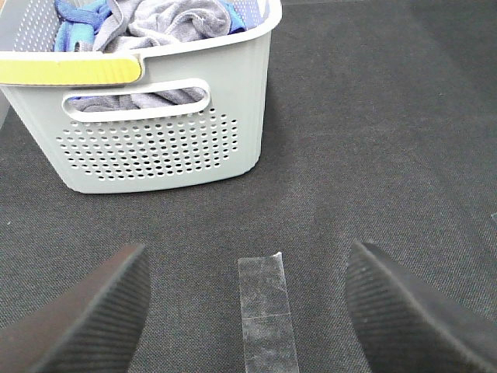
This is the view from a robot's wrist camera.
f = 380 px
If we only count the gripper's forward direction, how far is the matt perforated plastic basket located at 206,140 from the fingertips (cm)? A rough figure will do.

26 centimetres.

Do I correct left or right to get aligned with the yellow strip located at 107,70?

Left.

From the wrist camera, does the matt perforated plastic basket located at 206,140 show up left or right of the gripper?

Left.

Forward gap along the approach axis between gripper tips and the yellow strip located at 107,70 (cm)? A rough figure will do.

20 centimetres.

